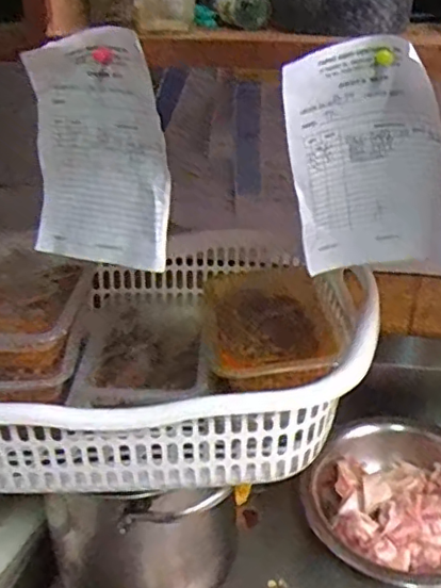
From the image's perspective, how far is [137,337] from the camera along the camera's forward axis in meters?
0.73

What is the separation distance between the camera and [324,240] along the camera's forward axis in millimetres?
442

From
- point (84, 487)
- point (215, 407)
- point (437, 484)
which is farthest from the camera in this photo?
point (437, 484)

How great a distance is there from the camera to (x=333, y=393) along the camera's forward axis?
0.54 meters

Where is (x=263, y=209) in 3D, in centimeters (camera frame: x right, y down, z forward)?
(5.8, -11.4, 82.3)

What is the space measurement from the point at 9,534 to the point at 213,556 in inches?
9.26

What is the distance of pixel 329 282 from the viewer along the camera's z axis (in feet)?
2.41

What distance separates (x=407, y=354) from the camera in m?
0.92

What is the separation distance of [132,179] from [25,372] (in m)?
0.28

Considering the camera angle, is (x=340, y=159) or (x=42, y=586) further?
(x=42, y=586)

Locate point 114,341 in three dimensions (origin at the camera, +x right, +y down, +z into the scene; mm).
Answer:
(-120, 52, 732)

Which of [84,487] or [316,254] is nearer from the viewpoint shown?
[316,254]

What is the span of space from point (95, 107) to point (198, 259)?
416 millimetres

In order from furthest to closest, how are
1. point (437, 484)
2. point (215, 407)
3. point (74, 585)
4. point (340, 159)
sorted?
point (437, 484) > point (74, 585) > point (215, 407) > point (340, 159)

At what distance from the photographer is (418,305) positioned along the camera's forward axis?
34.74 inches

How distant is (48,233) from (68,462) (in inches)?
8.55

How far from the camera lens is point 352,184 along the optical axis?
419mm

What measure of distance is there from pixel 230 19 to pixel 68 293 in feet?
1.08

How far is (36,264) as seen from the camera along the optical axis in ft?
2.27

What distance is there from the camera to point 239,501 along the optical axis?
32.76 inches

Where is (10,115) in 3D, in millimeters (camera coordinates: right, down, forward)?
(-301, -256, 891)

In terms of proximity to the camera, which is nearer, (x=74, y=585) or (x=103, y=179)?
(x=103, y=179)

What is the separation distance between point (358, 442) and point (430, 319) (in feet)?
0.67
